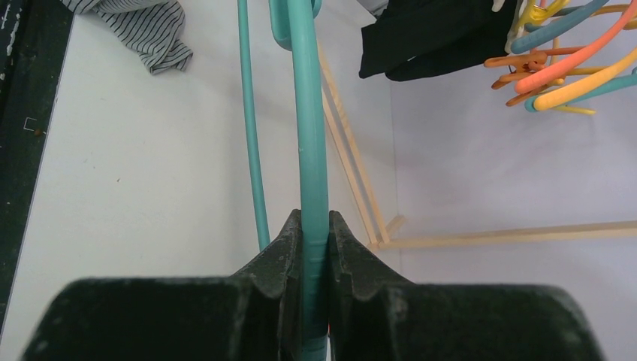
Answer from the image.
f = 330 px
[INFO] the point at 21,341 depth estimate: 29.0 cm
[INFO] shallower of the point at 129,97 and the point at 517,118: the point at 129,97
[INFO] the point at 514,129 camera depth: 68.0 cm
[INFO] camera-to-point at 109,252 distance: 35.0 cm
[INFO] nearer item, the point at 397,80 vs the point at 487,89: the point at 397,80
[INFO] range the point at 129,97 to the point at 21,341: 26.9 cm
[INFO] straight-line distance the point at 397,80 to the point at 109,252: 41.7 cm
